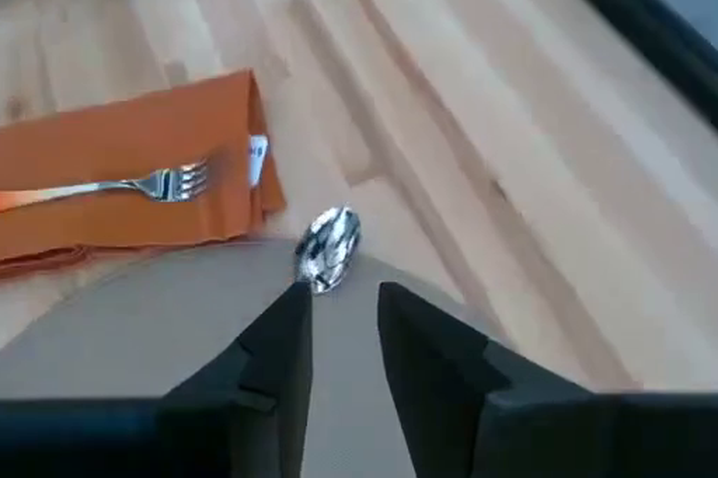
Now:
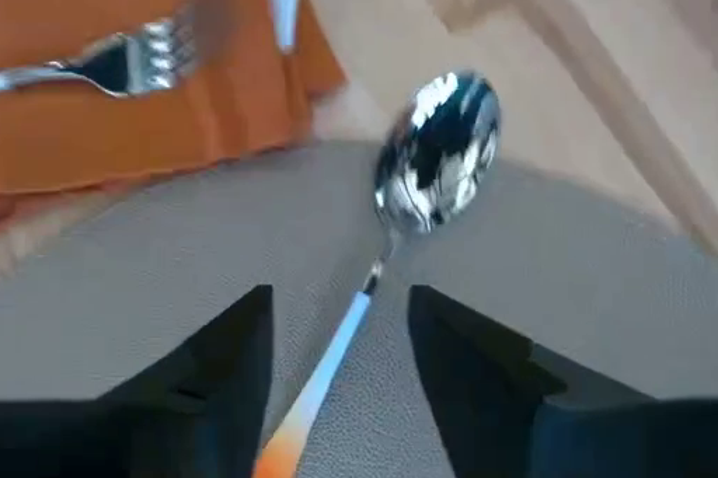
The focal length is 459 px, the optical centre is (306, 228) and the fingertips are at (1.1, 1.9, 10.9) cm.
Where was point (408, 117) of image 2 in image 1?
[314, 227]
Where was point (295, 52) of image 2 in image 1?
[259, 188]
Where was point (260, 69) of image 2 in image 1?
[237, 194]
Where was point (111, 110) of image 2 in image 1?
[153, 208]
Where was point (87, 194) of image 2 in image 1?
[129, 253]
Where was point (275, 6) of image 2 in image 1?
[250, 163]
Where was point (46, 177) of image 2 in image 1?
[111, 239]
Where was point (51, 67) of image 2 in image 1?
[122, 183]
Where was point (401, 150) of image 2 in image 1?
[308, 244]
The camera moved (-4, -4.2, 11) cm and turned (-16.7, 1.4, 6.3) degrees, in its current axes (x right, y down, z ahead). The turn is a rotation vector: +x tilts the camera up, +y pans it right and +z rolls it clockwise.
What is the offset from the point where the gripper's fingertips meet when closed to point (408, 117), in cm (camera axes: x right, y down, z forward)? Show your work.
Match in image 1: (314, 227)
Lens distortion: small
With the camera's turn undone = (314, 227) rotated by (16.7, -1.4, -6.3) degrees = (295, 89)
Parallax in x = 295 - 408 = -113 px
Pixels from centre = 295 - 306 = -11 px
Depth = (focal length * move right - pixels from centre * move ahead) / parallax = (459 * (-4) - (-11) * 11) / (-113) = (-1836 - (-121)) / (-113) = -1715 / (-113) = 15.2 cm
Right of the camera = (x - centre x) * depth / focal length = (408 - 306) * 15.2 / 459 = 3.4 cm
Down from the camera = (y - centre y) * depth / focal length = (117 - 228) * 15.2 / 459 = -3.7 cm
From the fingertips = (right, down, depth) - fingertips = (3.4, -3.7, 15.2) - (1.1, 1.9, 10.9) = (2.3, -5.6, 4.3) cm
If I closed now, would that point be between the fingertips? no
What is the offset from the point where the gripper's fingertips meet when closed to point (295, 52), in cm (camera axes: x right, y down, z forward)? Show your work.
Match in image 1: (259, 188)
Lens distortion: small
With the camera's turn undone = (259, 188) rotated by (16.7, -1.4, -6.3) degrees = (232, 52)
Parallax in x = 232 - 295 = -63 px
Pixels from centre = 232 - 306 = -74 px
Depth = (focal length * move right - pixels from centre * move ahead) / parallax = (459 * (-4) - (-74) * 11) / (-63) = (-1836 - (-814)) / (-63) = -1022 / (-63) = 16.2 cm
Right of the camera = (x - centre x) * depth / focal length = (295 - 306) * 16.2 / 459 = -0.4 cm
Down from the camera = (y - centre y) * depth / focal length = (52 - 228) * 16.2 / 459 = -6.2 cm
From the fingertips = (right, down, depth) - fingertips = (-0.4, -6.2, 16.2) - (1.1, 1.9, 10.9) = (-1.5, -8.1, 5.3) cm
If I closed now, would that point be between the fingertips? no
